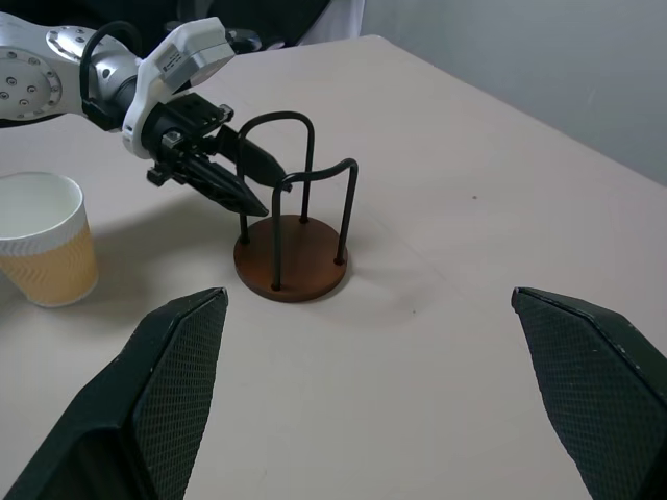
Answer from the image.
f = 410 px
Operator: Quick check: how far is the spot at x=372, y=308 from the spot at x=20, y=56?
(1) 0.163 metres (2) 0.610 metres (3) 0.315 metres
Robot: (3)
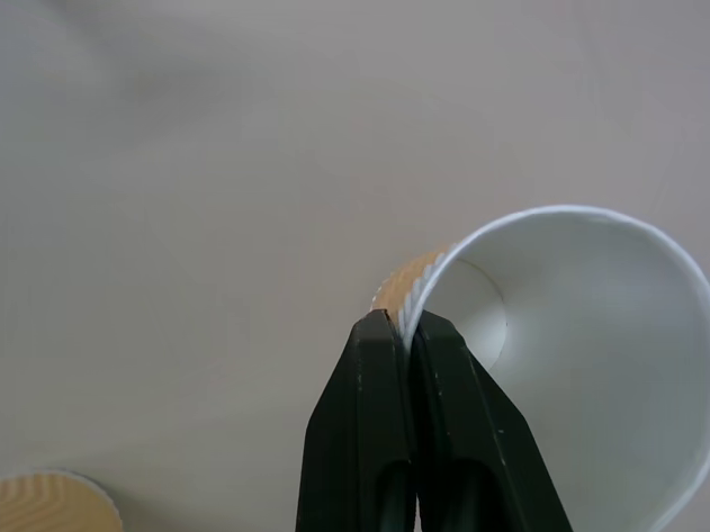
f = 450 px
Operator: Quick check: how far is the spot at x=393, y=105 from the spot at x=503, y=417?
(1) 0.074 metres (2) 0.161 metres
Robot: (2)
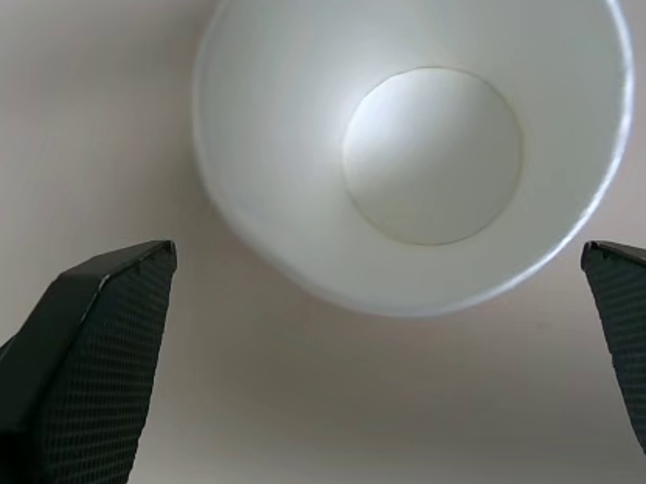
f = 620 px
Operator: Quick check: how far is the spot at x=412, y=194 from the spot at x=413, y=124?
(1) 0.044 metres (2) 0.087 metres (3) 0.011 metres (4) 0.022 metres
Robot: (4)
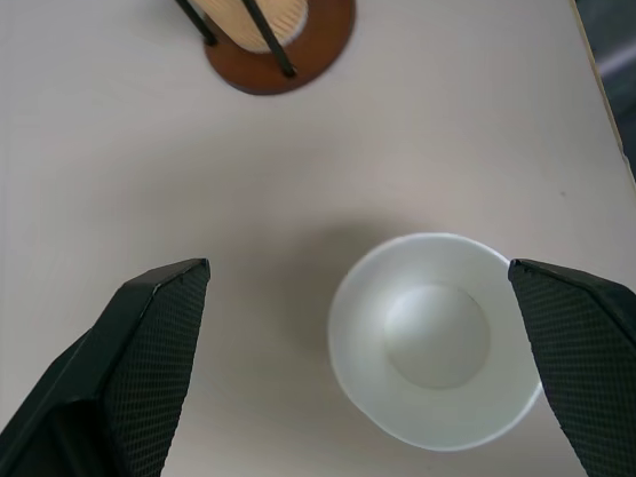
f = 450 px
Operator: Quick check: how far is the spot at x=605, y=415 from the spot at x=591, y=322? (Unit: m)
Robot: 0.015 metres
